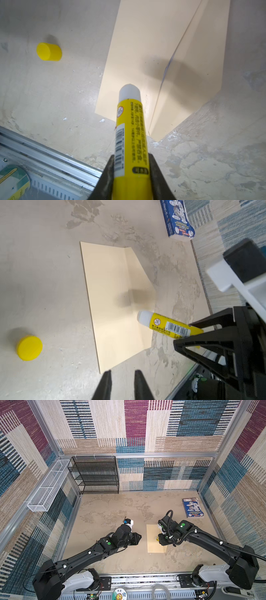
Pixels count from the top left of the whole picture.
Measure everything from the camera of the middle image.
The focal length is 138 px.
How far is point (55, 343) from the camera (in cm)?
20.0
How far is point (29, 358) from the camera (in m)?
0.16
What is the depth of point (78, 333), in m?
0.22
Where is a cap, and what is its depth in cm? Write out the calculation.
Location: (29, 348)
Edge pixels: (21, 337), (36, 357)
Size in pixels = √((36 - 21)² + (357 - 337)²) = 25 px
Physical size ≈ 2.8 cm
Distance from the camera = focal length × physical size / size in pixels = 138 × 2.8 / 25 = 15.5 cm
